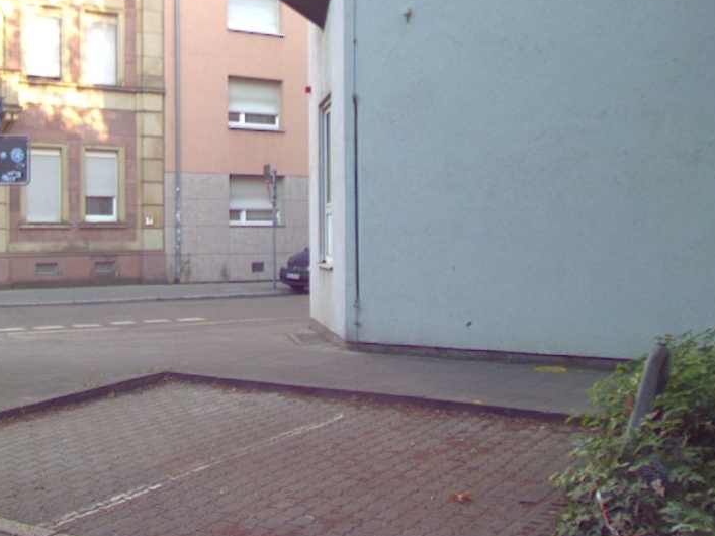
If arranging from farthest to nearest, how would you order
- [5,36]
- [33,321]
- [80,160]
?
[80,160], [5,36], [33,321]

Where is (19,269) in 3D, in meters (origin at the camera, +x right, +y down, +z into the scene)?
(-8.27, 0.07, 23.86)

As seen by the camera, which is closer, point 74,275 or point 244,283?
point 74,275

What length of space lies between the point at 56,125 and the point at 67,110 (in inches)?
20.7

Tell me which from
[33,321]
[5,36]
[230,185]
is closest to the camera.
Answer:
[33,321]

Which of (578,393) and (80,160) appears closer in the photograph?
(578,393)

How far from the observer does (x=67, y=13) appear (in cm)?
2475

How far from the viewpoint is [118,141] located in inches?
1016

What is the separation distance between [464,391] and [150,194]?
741 inches

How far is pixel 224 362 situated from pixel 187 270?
56.2ft

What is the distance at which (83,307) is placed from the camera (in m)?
22.3

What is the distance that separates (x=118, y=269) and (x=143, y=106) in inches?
168

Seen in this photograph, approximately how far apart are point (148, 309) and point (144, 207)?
20.3ft

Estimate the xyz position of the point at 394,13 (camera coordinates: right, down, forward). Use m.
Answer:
(0.37, -2.66, 11.06)

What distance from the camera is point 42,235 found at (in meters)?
24.4

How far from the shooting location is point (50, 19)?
2455 cm

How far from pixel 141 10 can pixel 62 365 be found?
17515mm

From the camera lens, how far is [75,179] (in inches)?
984

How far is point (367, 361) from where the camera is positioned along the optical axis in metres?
10.7

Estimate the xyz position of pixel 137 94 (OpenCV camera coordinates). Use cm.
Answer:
(-580, -446, 2608)

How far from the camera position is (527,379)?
9709 millimetres

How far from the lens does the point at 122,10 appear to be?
2583cm

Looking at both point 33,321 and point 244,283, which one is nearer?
point 33,321
